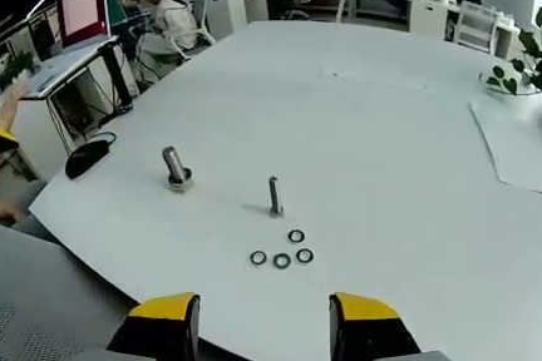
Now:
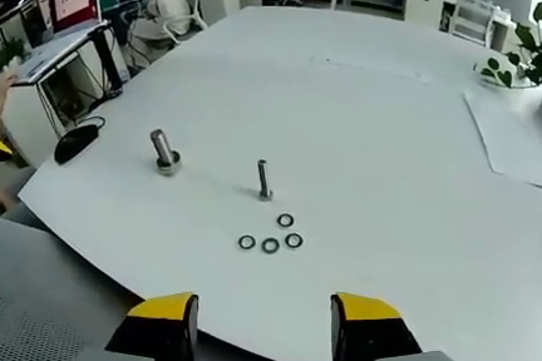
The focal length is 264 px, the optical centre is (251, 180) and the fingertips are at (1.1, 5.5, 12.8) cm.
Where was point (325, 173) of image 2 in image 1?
[335, 188]
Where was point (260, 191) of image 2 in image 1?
[271, 207]
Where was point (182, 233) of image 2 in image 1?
[193, 249]
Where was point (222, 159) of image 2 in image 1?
[233, 176]
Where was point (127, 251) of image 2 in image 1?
[138, 265]
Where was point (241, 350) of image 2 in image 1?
out of view
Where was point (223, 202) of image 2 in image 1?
[234, 218]
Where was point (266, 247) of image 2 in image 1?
[278, 262]
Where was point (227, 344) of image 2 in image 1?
[233, 354]
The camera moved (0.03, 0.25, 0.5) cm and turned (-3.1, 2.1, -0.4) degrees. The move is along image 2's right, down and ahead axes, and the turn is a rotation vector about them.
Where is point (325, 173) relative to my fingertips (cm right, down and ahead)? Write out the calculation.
In image 1: (335, 188)
Lens distortion: small
With the camera's turn undone = (335, 188) rotated by (3.1, -2.1, 0.4) degrees = (324, 174)
Parallax in x = 324 − 325 = -1 px, too small to triangulate
Depth by eye ≈ 33.8 cm
Right of the camera ≈ 9.8 cm
Down from the camera ≈ -0.9 cm
Offset = (right, down, depth) − fingertips = (9.8, -0.9, 33.8) − (1.1, 5.5, 12.8) = (8.7, -6.4, 21.0) cm
Between the fingers? no
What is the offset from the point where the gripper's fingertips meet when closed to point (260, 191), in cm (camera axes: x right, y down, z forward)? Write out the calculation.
In image 1: (271, 207)
Lens distortion: small
With the camera's turn undone = (271, 207) rotated by (3.1, -2.1, 0.4) degrees = (261, 193)
Parallax in y = 193 − 191 = 2 px, too small to triangulate
Depth by eye ≈ 32.3 cm
Right of the camera = (x − centre x) × depth ÷ focal length = (260 − 251) × 32.3 ÷ 264 = 1.1 cm
Down from the camera = (y − centre y) × depth ÷ focal length = (191 − 180) × 32.3 ÷ 264 = 1.3 cm
Offset = (right, down, depth) − fingertips = (1.1, 1.3, 32.3) − (1.1, 5.5, 12.8) = (0.0, -4.2, 19.5) cm
Between the fingers? no
